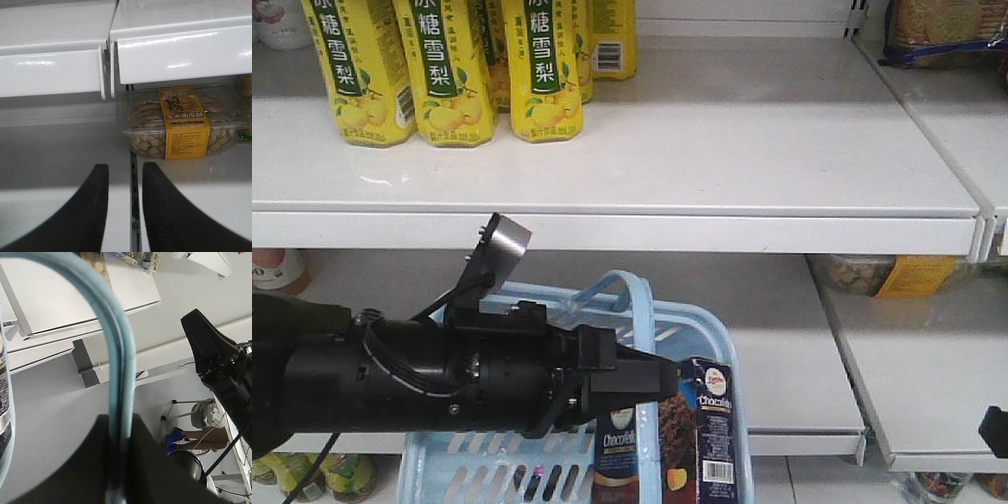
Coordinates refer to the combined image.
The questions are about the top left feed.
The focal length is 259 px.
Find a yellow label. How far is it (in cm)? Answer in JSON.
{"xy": [186, 126], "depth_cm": 43.5}
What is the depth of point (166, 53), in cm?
16.3
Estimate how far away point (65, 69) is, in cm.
18.1
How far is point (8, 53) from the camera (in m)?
0.185
